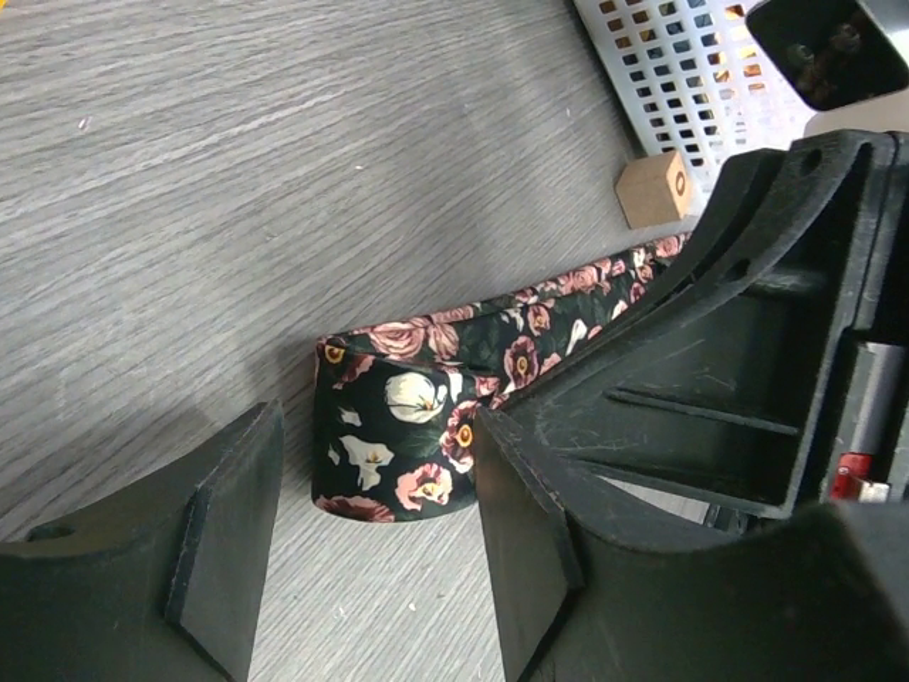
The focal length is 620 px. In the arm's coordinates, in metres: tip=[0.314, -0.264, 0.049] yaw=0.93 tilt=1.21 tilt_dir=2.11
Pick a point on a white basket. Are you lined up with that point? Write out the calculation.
White basket: pixel (710, 100)
Where the gripper would land, going straight down: (344, 419)
Gap right in the picture ≈ 0.217 m
Gap up in the picture ≈ 0.168 m
Picture right, in the arm's axes = (cos(yaw), sin(yaw)) = (cos(0.93), sin(0.93)) = (0.598, 0.802)
Picture up, in the arm's axes = (-sin(yaw), cos(yaw)) = (-0.802, 0.598)
Move = gap right × picture right + gap up × picture up = 0.217 × (0.598, 0.802) + 0.168 × (-0.802, 0.598) = (-0.005, 0.274) m
Target = tip + move = (0.314, -0.264) + (-0.005, 0.274) = (0.309, 0.010) m
Length of the move = √((-0.005)² + 0.274²) = 0.274 m
Lined up (within 0.02 m)? 0.274 ≥ 0.02, so no
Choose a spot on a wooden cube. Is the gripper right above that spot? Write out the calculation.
Wooden cube: pixel (655, 181)
Where the gripper would land, going straight down: (344, 419)
Gap right in the picture ≈ 0.224 m
Gap up in the picture ≈ 0.137 m
Picture right, in the arm's axes = (cos(yaw), sin(yaw)) = (cos(0.93), sin(0.93)) = (0.598, 0.802)
Picture up, in the arm's axes = (-sin(yaw), cos(yaw)) = (-0.802, 0.598)
Move = gap right × picture right + gap up × picture up = 0.224 × (0.598, 0.802) + 0.137 × (-0.802, 0.598) = (0.024, 0.262) m
Target = tip + move = (0.314, -0.264) + (0.024, 0.262) = (0.338, -0.002) m
Length of the move = √(0.024² + 0.262²) = 0.263 m
Lined up (within 0.02 m)? 0.263 ≥ 0.02, so no
